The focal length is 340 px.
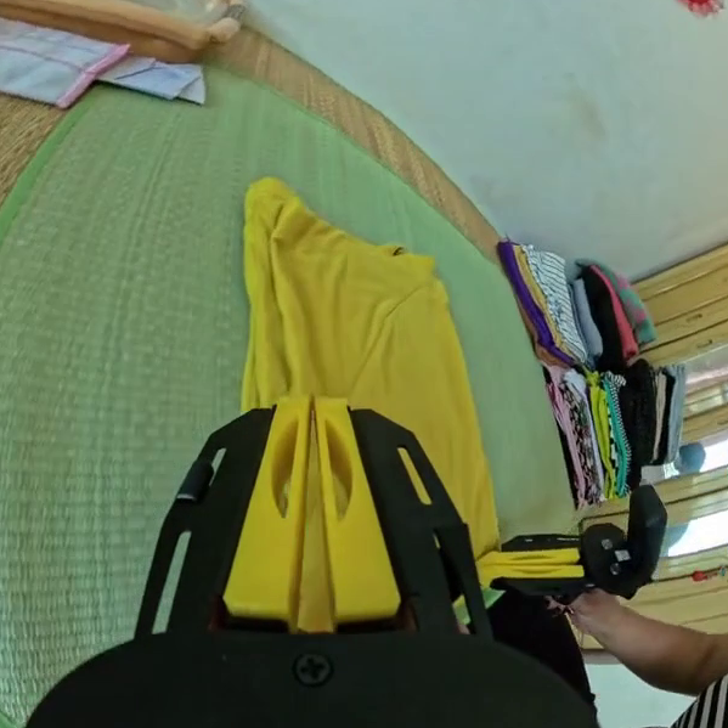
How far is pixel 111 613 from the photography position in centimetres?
12.6

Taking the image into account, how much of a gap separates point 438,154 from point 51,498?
121.6 cm

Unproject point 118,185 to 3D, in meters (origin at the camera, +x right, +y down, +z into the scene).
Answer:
(-0.207, -0.168, 0.233)

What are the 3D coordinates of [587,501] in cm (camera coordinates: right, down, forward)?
(75.2, 41.5, 94.7)

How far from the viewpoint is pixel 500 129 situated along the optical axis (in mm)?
918

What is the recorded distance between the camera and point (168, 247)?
253 millimetres

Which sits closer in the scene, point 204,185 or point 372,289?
point 204,185

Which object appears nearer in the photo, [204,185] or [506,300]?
[204,185]

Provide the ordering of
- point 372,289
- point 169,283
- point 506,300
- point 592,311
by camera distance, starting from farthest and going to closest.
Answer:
point 592,311 > point 506,300 > point 372,289 > point 169,283

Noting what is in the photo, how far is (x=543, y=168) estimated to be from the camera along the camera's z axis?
3.444ft

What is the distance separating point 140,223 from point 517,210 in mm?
1347

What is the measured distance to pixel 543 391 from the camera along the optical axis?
99.5 centimetres

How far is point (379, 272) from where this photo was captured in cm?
43.9

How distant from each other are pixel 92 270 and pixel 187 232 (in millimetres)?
97

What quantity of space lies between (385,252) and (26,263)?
42.1cm

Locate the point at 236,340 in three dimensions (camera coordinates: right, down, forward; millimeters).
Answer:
(-104, -21, 271)

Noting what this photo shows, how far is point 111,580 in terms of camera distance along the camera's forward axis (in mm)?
135

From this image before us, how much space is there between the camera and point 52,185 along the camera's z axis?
0.186 meters

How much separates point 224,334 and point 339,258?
18.0 cm

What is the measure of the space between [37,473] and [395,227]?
0.596m

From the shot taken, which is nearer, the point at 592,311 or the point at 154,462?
the point at 154,462

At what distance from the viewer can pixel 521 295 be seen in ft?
3.584

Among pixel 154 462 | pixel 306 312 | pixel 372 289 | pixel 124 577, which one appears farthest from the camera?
pixel 372 289
